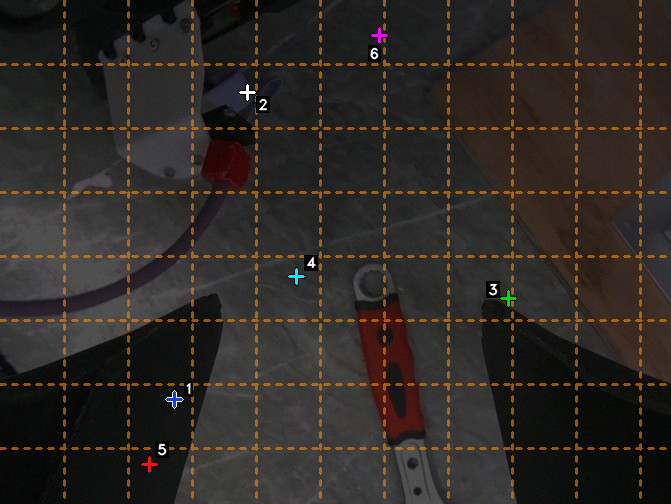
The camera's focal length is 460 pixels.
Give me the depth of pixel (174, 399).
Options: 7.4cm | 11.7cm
11.7cm
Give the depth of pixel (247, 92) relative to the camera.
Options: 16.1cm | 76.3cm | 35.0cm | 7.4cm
35.0cm
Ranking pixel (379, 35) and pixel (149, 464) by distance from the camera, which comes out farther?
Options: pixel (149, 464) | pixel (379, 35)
pixel (379, 35)
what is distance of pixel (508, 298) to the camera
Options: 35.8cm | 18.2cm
35.8cm
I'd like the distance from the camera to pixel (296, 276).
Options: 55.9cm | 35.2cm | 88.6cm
35.2cm
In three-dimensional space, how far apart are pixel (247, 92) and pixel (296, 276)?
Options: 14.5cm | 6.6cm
14.5cm
